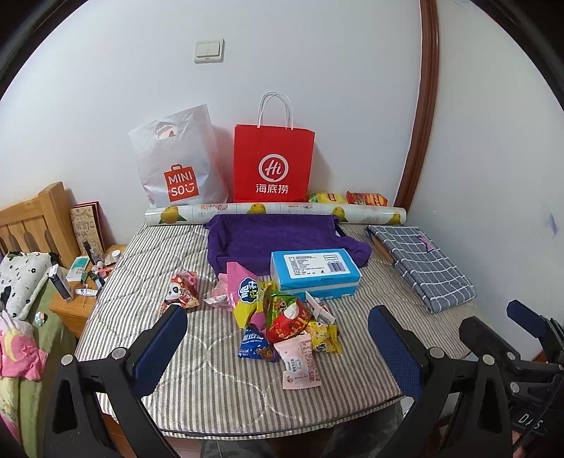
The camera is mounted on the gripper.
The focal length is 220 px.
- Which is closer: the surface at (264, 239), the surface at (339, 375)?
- The surface at (339, 375)
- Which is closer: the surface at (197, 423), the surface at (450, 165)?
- The surface at (197, 423)
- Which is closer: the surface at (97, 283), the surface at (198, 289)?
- The surface at (198, 289)
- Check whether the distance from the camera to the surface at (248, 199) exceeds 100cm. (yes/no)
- No
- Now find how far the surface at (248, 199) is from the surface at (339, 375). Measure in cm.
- ~52.8cm
